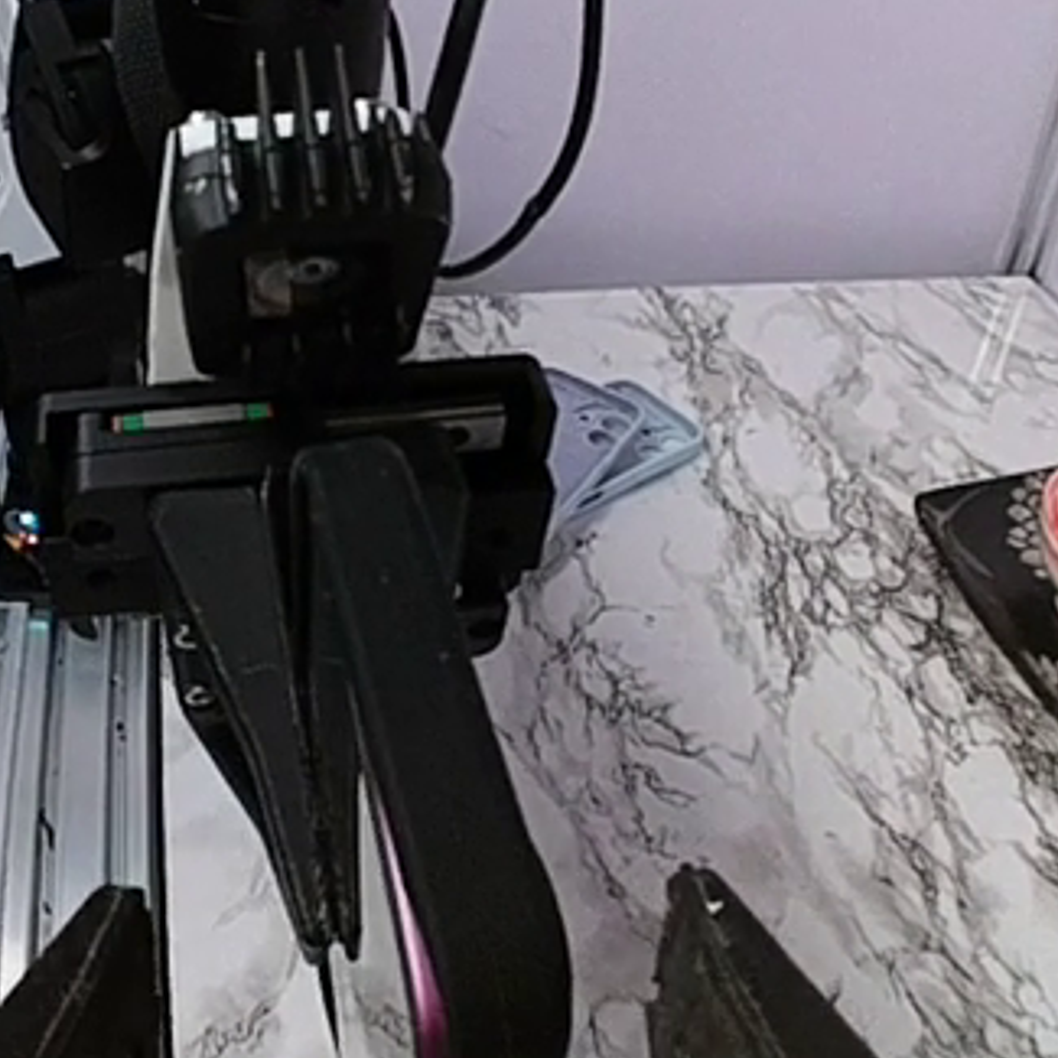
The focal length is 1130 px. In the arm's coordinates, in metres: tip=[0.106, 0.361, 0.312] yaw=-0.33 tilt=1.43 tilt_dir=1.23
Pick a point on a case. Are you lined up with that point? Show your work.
Case: pixel (437, 737)
Spot straight below the gripper: (408, 938)
Error right in the image: about 0.002 m
Error up in the image: about 0.013 m
Image right, in the arm's axes = (cos(yaw), sin(yaw)) = (cos(-0.33), sin(-0.33)) = (0.946, -0.324)
Image up, in the arm's axes = (-sin(yaw), cos(yaw)) = (0.324, 0.946)
Move = error right * image right + error up * image up = 0.002 * (0.946, -0.324) + 0.013 * (0.324, 0.946) = (0.006, 0.012) m
Goal = tip + move = (0.106, 0.361) + (0.006, 0.012) = (0.112, 0.373) m
Length of the move = sqrt(0.006^2 + 0.012^2) = 0.013 m
Lined up (within 0.02 m)? 0.013 < 0.02, so yes
